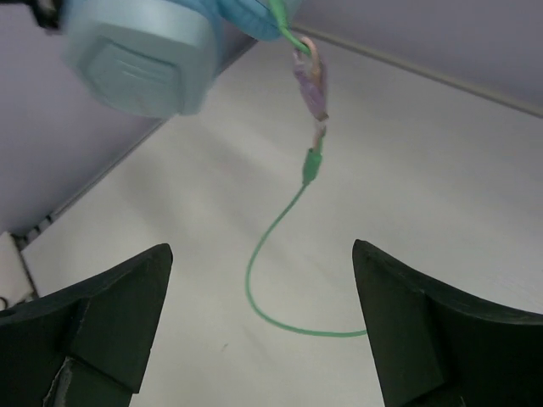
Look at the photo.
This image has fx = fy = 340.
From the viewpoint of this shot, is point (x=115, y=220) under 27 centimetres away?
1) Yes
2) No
2)
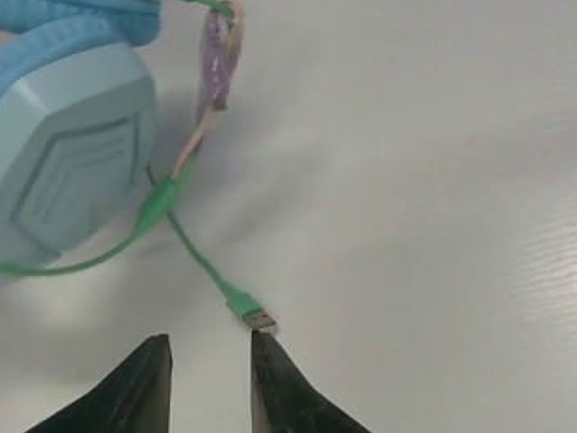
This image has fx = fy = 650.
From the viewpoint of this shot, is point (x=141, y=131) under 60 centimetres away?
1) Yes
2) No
1)
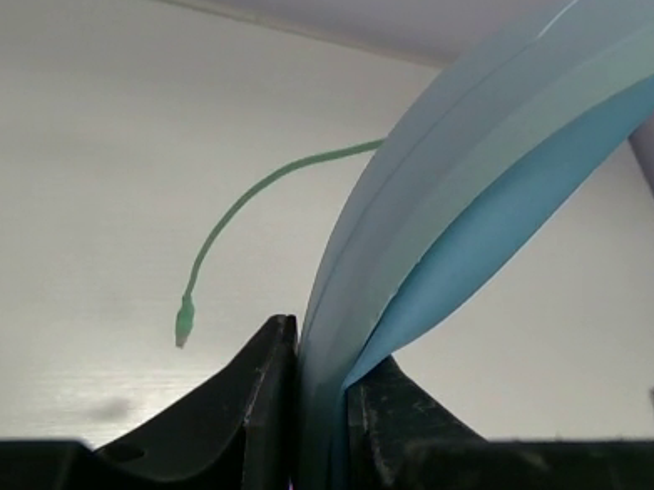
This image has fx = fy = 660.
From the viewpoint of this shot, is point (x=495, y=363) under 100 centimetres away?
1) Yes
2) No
1)
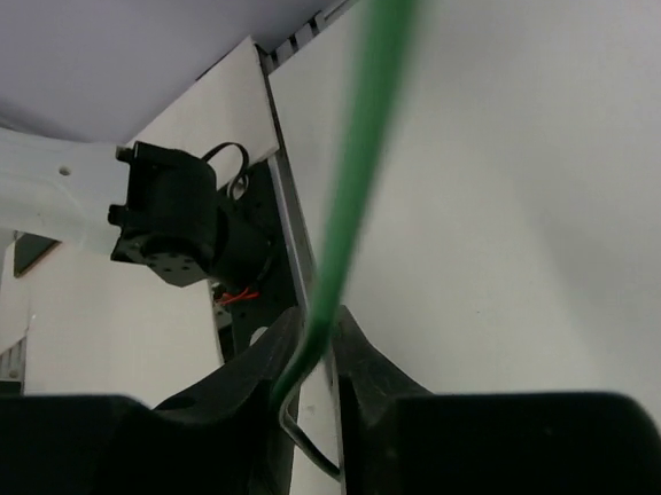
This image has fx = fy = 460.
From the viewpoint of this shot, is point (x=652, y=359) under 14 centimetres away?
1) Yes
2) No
2)
